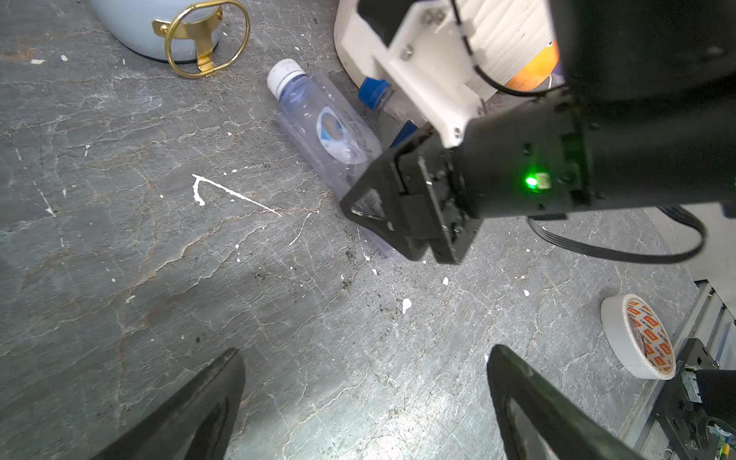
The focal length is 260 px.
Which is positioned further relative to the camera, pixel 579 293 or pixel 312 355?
pixel 579 293

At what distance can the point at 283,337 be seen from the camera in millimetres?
177

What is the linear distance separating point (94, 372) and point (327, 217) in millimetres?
161

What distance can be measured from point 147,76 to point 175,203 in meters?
0.111

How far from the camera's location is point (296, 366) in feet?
0.569

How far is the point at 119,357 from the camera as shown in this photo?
142 mm

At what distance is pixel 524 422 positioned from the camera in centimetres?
7.3

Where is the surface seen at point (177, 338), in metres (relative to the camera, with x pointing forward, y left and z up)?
(0.154, 0.114, -0.068)

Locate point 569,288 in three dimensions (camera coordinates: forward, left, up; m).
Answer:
(0.326, -0.255, -0.084)

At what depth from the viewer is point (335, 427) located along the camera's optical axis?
0.169 m

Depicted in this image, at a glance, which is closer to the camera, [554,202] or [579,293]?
[554,202]

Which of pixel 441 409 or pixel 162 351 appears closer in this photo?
pixel 162 351

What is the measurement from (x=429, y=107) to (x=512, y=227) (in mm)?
249

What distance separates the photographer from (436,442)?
19.0 cm

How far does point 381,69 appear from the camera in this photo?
14.6 cm

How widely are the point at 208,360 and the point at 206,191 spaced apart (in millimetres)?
109

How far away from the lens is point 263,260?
0.627ft

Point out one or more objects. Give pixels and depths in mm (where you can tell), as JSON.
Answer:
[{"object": "blue-capped clear bottle", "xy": [374, 93]}, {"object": "dark grey stone floor", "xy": [139, 279], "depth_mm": 158}]
